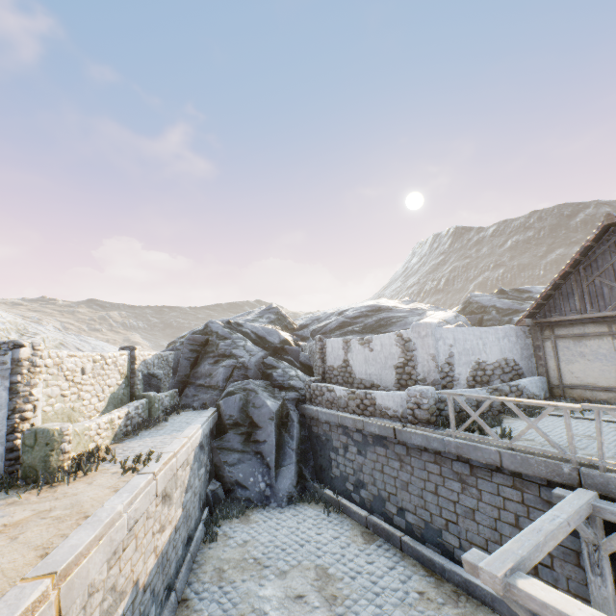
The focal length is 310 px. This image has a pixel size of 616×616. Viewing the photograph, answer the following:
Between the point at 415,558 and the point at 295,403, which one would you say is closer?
the point at 415,558

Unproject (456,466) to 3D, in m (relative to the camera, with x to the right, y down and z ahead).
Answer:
(3.87, 4.12, 8.02)

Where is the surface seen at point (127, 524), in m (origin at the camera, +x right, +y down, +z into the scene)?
(-3.08, 3.69, 5.25)

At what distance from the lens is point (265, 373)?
1577cm

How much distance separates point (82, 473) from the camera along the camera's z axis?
7.30 metres

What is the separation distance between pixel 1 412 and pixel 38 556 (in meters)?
4.47

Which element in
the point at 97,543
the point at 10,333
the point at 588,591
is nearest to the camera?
the point at 97,543

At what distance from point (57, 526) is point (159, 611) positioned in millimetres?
3524

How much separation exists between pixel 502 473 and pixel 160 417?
42.7ft

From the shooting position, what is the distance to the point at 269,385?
15.2 meters

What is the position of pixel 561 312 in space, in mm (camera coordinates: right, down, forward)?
(8910, 152, 10820)

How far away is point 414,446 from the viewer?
9188 mm

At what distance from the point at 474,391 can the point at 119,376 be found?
13088 millimetres

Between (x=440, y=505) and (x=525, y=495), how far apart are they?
2.27 meters

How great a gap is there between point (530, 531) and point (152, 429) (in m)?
11.4

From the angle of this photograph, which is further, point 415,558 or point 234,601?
point 415,558

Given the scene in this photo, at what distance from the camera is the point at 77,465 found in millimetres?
7340

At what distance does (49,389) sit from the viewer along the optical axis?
831 centimetres

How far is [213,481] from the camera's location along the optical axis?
41.0 ft

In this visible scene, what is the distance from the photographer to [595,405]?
5.68 meters

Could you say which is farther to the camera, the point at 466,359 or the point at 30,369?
the point at 466,359

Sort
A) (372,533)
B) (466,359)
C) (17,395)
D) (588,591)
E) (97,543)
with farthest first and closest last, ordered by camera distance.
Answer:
(466,359) > (372,533) > (17,395) > (588,591) > (97,543)

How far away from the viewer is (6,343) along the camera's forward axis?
7.32 m
